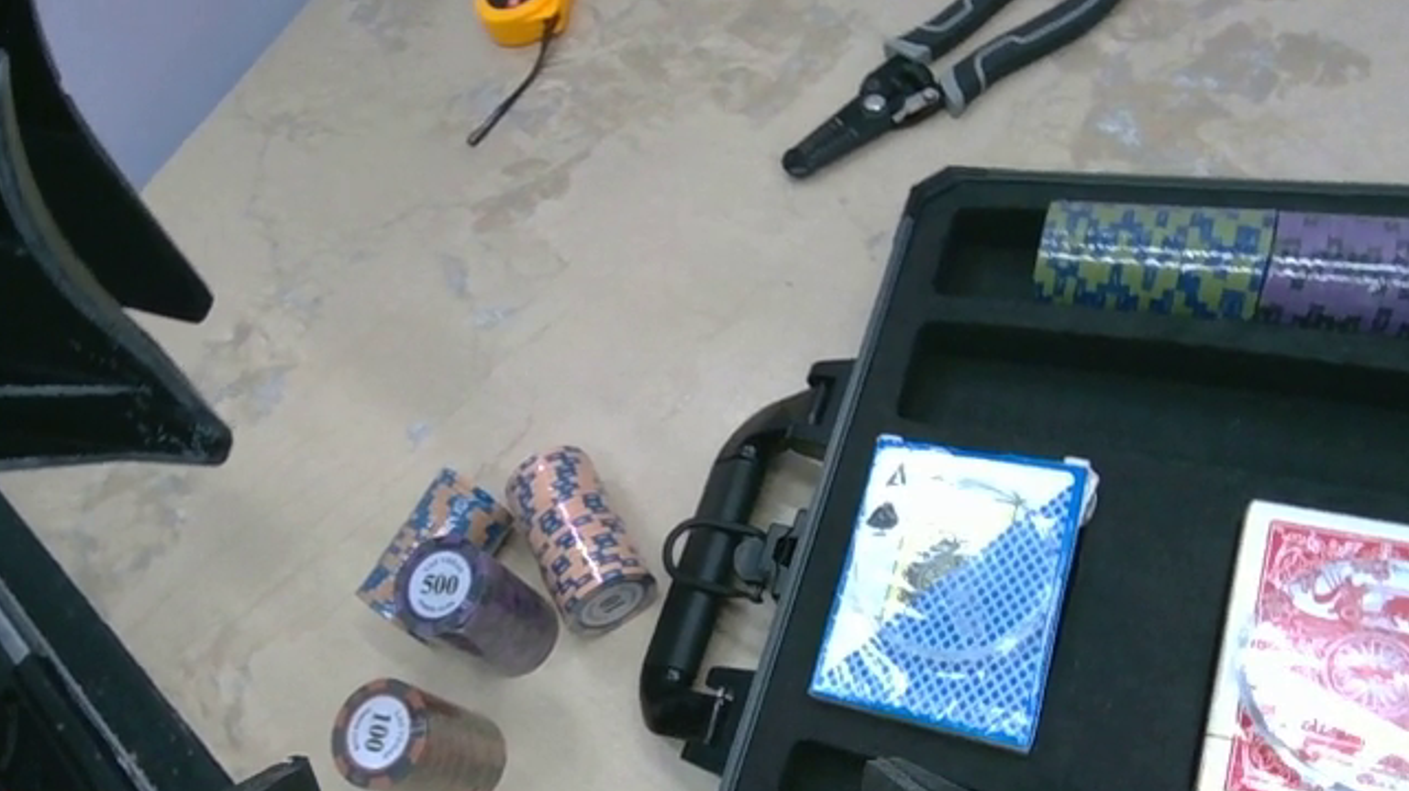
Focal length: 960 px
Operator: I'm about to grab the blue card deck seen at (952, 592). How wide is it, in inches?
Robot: 2.5 in.
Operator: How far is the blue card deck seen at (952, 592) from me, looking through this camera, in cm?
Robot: 28.7 cm.
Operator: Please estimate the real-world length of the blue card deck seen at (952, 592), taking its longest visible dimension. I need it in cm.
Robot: 8.9 cm.
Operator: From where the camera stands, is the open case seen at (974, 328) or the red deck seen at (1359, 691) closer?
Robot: The red deck.
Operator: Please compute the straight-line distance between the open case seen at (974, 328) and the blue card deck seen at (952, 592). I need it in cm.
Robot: 10.5 cm.
